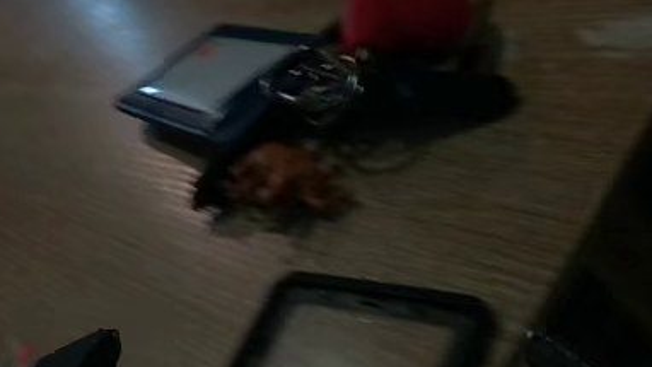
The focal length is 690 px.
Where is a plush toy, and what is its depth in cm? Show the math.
Pixel: (407, 7)
Edge pixels: (345, 9), (471, 9)
Apparent span = 471 - 345 = 126 px
Physical span ≈ 4.2 cm
Depth = focal length · physical span / apparent span = 690 · 4.2 / 126 = 23.0 cm
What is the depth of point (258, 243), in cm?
23.0
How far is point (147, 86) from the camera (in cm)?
32.3
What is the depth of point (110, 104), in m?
0.36
